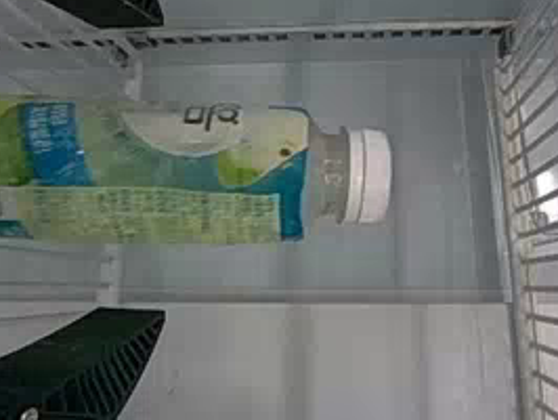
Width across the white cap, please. 0.7 inches
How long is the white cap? 1.4 inches
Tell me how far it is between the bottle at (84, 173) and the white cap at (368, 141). 4.1 inches
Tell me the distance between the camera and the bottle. 6.4 inches
